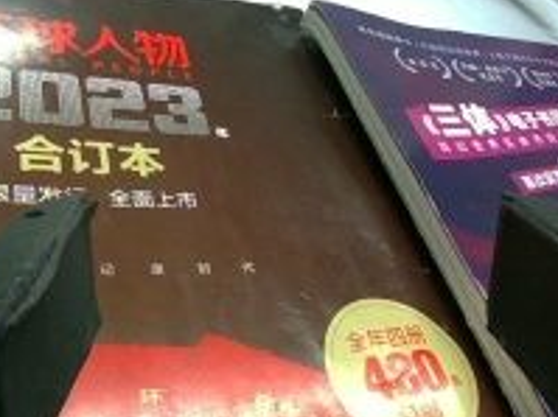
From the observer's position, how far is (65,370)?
81 millimetres

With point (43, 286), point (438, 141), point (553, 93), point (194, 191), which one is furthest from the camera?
point (553, 93)

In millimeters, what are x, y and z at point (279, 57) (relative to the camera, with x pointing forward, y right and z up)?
(238, 0, 60)

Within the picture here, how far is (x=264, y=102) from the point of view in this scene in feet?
0.71

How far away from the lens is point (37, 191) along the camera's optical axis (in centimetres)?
15.5

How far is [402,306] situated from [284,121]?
0.07 m

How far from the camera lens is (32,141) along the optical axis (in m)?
0.16

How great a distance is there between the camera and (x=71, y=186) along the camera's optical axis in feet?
0.52

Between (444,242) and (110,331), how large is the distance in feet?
0.33

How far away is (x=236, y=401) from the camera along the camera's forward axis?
14.1 cm

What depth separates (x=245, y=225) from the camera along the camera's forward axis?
0.18 m

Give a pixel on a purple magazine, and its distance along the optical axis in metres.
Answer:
(520,146), 0.242 metres

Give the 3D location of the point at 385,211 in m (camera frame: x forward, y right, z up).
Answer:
(0.204, 0.035, -0.001)

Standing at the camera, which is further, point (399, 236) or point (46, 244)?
point (399, 236)

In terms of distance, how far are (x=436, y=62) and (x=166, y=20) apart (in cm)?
11.3

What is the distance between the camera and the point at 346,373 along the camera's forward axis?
157 mm

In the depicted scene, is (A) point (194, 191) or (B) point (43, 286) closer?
(B) point (43, 286)

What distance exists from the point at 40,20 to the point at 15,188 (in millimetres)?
74
